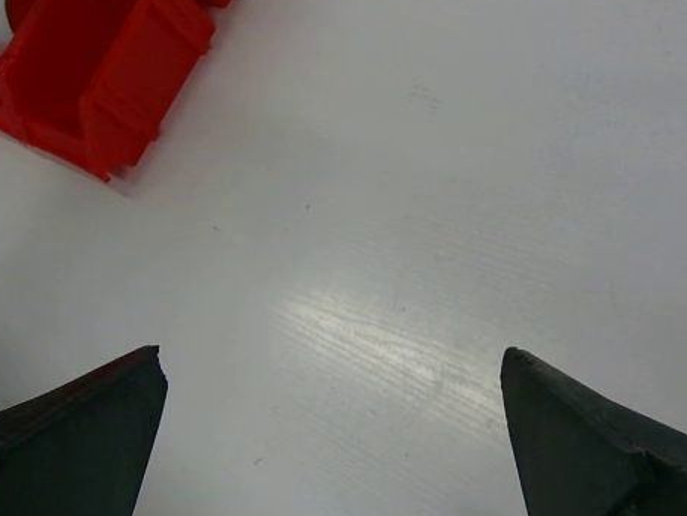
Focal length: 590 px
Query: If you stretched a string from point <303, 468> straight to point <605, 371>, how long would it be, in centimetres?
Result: 18.6 cm
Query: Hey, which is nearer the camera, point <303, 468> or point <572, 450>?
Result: point <572, 450>
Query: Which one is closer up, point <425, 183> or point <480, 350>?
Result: point <480, 350>
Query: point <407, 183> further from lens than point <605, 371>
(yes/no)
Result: yes
